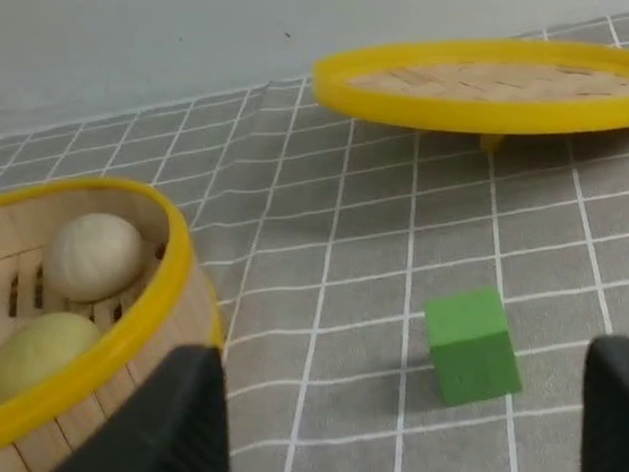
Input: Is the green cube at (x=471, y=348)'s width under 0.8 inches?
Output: No.
